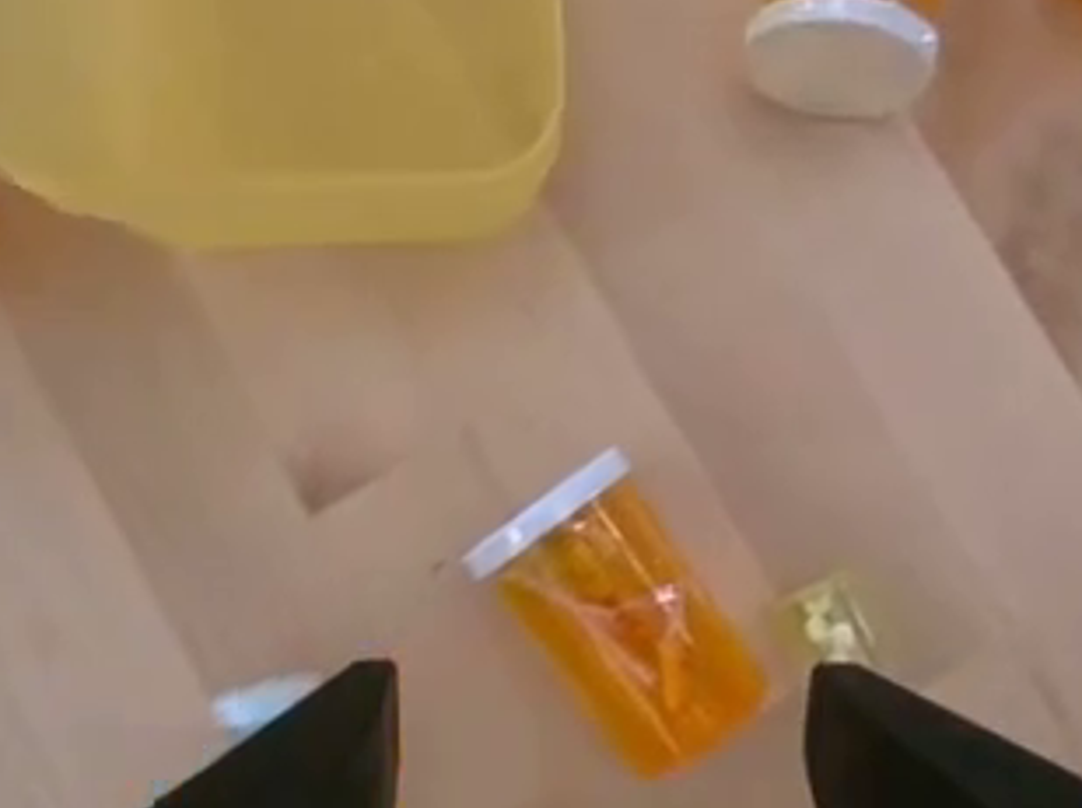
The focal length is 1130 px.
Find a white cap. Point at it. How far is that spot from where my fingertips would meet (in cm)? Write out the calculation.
Where the fingertips would meet: pixel (626, 706), depth ~ 10.9 cm
White cap: pixel (842, 47), depth ~ 26.6 cm
Ahead = object depth - fingertip depth = 26.6 - 10.9 = 15.7 cm
Right of the fingertips ~ 6.6 cm
Down from the fingertips ~ -12.9 cm
Straight-line distance = sqrt(ahead**2 + right**2 + down**2) = sqrt(15.7**2 + 6.6**2 + (-12.9)**2) = 21.4 cm
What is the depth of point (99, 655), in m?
0.30
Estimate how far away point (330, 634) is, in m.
0.29
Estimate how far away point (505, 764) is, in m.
0.29
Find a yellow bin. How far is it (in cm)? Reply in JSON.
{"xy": [274, 75], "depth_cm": 30.4}
